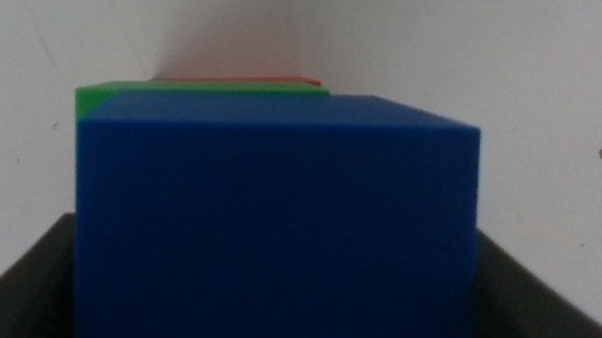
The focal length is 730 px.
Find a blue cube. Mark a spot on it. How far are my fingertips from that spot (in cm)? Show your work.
Where the fingertips would meet: pixel (248, 283), depth ≈ 11.9 cm
Blue cube: pixel (280, 229), depth ≈ 10.0 cm
Ahead = object depth - fingertip depth = 10.0 - 11.9 = -1.9 cm
Right of the fingertips ≈ 0.3 cm
Down from the fingertips ≈ -1.3 cm
Straight-line distance = √(ahead² + right² + down²) = √((-1.9)² + 0.3² + (-1.3)²) = 2.3 cm
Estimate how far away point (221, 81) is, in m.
0.230
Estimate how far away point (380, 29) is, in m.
0.237
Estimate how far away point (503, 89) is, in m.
0.237
